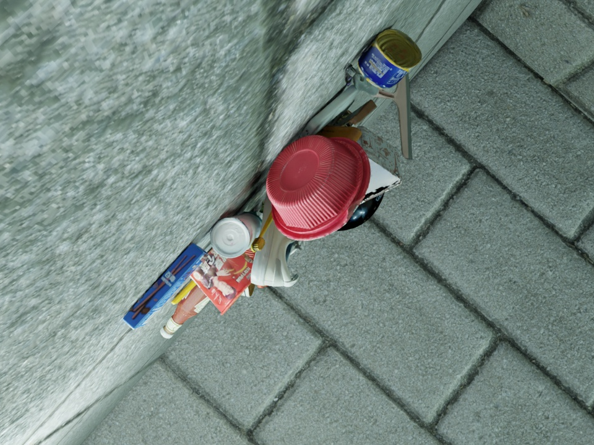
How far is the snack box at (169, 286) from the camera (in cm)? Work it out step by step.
Edge pixels: (201, 248), (129, 326)
Real size parallel to the image plane ≈ 16.7 cm
Size in pixels = √((201 - 129)² + (326 - 248)²) = 106 px
Focal length ≈ 570 px
Depth = focal length · real size / size in pixels = 570 · 16.7 / 106 = 89.8 cm
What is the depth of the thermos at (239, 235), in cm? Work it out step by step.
Edge pixels: (210, 233), (259, 233)
Real size parallel to the image plane ≈ 9.0 cm
Size in pixels = 259 - 210 = 49 px
Depth = focal length · real size / size in pixels = 570 · 9.0 / 49 = 104.7 cm
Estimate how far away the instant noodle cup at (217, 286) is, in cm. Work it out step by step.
Edge pixels: (243, 255), (206, 296)
Real size parallel to the image plane ≈ 11.4 cm
Size in pixels = √((243 - 206)² + (296 - 255)²) = 55 px
Depth = focal length · real size / size in pixels = 570 · 11.4 / 55 = 118.1 cm
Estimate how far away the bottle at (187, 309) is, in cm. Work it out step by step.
Edge pixels: (203, 292), (161, 335)
Real size parallel to the image plane ≈ 14.8 cm
Size in pixels = √((203 - 161)² + (335 - 292)²) = 60 px
Depth = focal length · real size / size in pixels = 570 · 14.8 / 60 = 140.6 cm
